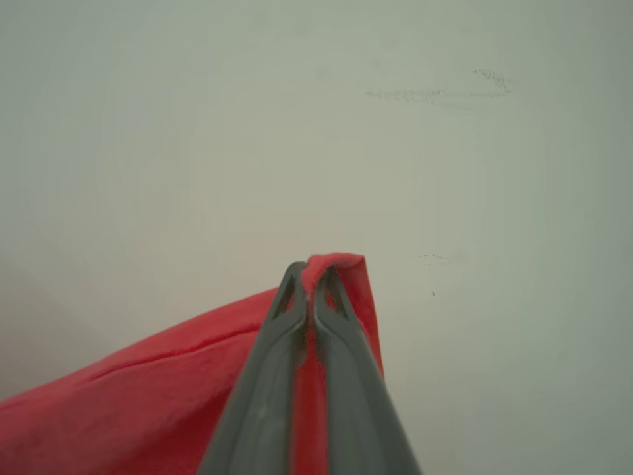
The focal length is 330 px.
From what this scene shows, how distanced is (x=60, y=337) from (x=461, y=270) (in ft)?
1.593

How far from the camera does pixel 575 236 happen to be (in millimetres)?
254

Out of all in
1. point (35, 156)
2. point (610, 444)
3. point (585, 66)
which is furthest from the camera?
point (35, 156)

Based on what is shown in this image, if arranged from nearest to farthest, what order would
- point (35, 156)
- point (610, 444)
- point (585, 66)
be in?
1. point (610, 444)
2. point (585, 66)
3. point (35, 156)

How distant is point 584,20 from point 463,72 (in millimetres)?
117

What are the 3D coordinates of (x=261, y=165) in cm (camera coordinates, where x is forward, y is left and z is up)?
(34.6, 5.8, 7.4)

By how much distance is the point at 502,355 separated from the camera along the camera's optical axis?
221mm

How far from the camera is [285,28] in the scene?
1.123ft

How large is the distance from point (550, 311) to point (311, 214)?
216mm

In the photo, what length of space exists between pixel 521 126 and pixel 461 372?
0.230m

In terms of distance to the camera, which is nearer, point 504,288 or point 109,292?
point 504,288

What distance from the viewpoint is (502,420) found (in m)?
0.221

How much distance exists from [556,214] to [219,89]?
347 millimetres

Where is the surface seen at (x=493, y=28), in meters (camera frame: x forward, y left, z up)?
(0.313, -0.167, 0.198)

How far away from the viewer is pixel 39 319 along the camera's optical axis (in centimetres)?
41.4

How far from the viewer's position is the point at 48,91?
14.76 inches

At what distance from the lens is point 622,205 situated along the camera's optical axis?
27.6cm

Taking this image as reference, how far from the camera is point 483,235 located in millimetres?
259

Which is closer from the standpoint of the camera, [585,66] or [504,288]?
[504,288]

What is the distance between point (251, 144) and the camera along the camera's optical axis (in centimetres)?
34.9

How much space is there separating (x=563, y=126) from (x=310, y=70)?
24.6 cm

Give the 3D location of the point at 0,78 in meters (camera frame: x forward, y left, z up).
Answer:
(0.377, 0.367, 0.185)

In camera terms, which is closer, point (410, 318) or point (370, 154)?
point (410, 318)
